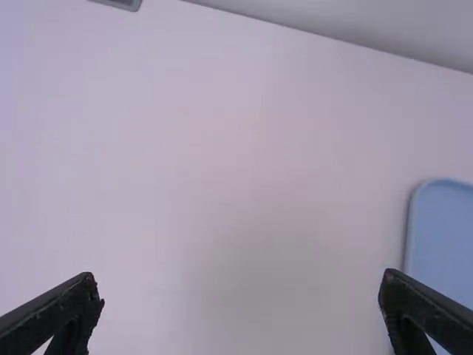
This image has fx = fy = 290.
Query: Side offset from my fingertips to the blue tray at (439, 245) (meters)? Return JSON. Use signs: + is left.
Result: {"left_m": -0.188}
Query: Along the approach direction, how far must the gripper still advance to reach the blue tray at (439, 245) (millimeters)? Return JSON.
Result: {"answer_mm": 146}
